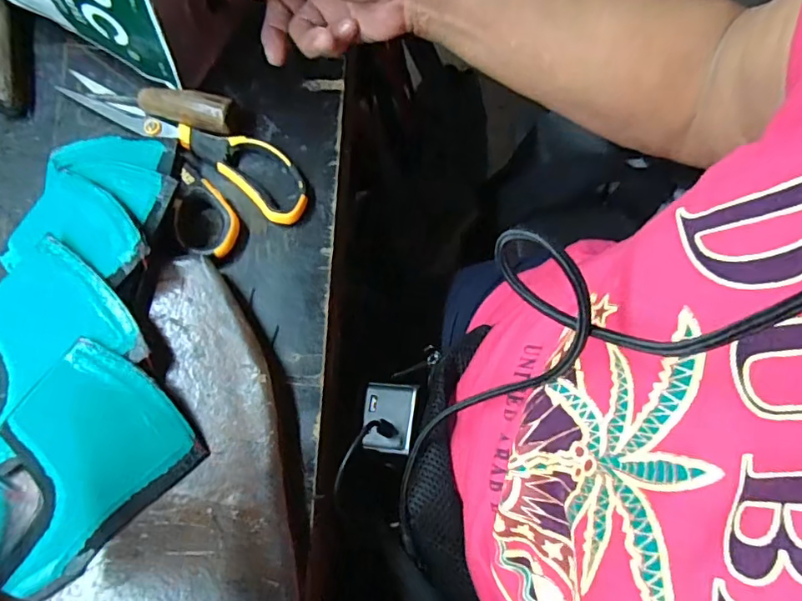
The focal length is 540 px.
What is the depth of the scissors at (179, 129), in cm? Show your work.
Edge pixels: (73, 70), (226, 262)
Physical size parallel to the image plane ≈ 17.5 cm
Size in the image = √((226 − 73)² + (262 − 70)²) = 246 px
Distance from the camera = focal length × physical size / size in the image = 540 × 17.5 / 246 = 38.4 cm
